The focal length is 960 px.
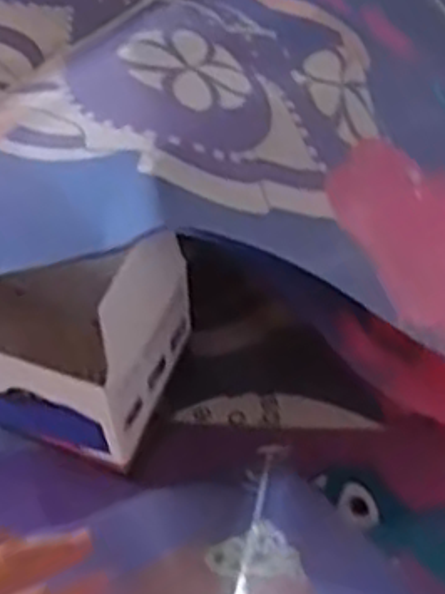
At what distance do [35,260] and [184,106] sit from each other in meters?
0.12

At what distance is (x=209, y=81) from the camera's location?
0.51 meters

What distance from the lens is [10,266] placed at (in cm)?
41.6

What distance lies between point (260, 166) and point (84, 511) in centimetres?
19.4

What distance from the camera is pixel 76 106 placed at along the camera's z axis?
0.49 metres

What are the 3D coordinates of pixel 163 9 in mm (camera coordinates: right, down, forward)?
(-36, -175, 574)

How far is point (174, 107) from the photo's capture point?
0.48 metres

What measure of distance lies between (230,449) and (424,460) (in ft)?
0.33

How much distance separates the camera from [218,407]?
536 mm

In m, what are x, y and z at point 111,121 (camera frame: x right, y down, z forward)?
(-0.055, -0.087, 0.474)

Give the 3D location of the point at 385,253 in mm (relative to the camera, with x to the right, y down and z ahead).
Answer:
(83, -22, 487)

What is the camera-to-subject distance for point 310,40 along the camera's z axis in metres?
0.55

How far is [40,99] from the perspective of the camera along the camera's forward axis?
499 millimetres

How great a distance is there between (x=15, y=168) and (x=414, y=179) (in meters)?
0.21

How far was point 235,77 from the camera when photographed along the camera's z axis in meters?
0.52

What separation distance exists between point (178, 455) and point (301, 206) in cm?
14.9

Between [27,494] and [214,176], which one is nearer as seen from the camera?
[214,176]

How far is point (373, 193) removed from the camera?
499mm

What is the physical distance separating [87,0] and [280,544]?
32.5 centimetres

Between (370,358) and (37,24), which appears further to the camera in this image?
(37,24)
